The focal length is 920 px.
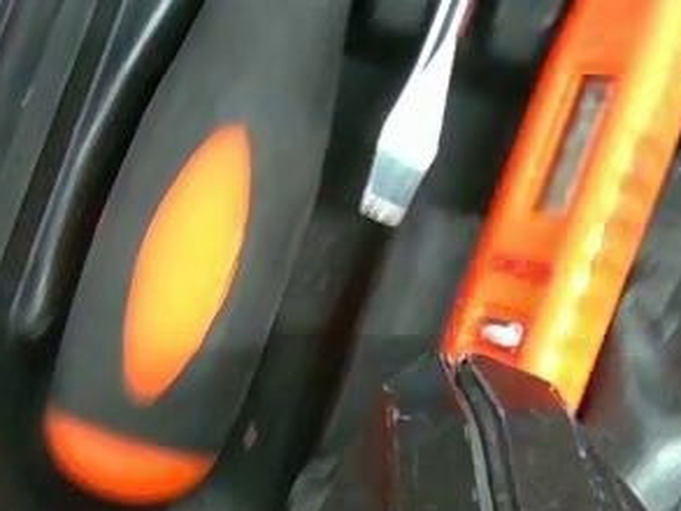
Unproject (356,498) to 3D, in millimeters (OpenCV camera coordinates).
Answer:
(1, 19, 71)

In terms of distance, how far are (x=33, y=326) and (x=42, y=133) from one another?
23 millimetres

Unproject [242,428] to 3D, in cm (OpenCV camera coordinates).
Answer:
(-1.2, 2.2, 11.4)

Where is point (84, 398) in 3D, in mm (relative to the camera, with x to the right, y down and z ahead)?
(-29, 17, 106)

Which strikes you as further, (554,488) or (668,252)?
(668,252)

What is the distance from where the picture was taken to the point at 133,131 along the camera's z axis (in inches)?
4.69

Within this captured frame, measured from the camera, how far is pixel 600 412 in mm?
103

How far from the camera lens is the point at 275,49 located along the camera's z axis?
0.112 metres

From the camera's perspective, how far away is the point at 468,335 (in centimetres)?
10.6

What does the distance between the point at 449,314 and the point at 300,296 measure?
1.9cm

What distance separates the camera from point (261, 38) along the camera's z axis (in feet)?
0.368

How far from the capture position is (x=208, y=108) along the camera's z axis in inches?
4.34

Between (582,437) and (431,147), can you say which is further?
(431,147)

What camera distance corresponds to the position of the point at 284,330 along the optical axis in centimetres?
11.7

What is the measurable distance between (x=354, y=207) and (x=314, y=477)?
0.034 metres

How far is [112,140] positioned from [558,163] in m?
0.055

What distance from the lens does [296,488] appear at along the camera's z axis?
110 millimetres

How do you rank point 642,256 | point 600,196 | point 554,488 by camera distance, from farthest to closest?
point 642,256
point 600,196
point 554,488

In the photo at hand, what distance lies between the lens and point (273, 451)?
0.113 m

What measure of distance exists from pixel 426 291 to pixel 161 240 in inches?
1.27

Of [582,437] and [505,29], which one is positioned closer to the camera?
[582,437]

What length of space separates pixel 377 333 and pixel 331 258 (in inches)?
0.46

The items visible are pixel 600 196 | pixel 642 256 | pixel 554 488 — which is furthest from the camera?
pixel 642 256
